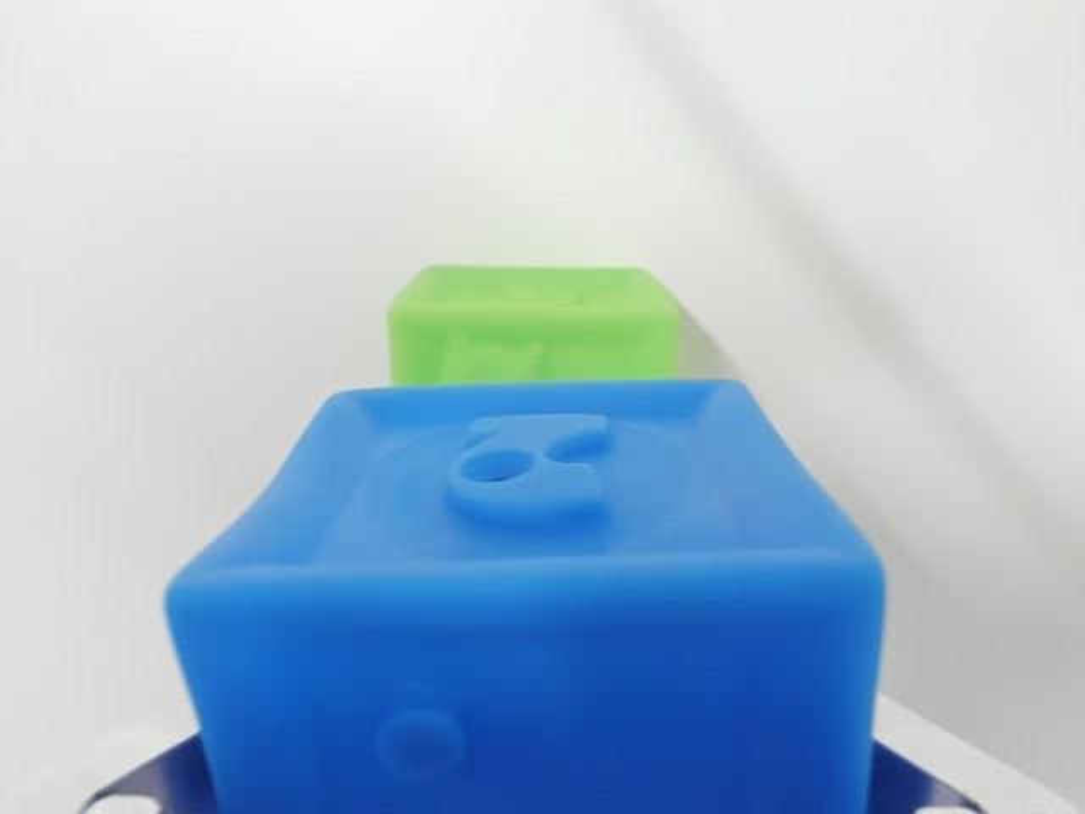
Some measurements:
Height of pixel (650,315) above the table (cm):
5.3
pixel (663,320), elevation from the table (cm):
5.3
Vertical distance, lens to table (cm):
20.7
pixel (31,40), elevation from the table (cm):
0.0
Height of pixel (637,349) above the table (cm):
5.3
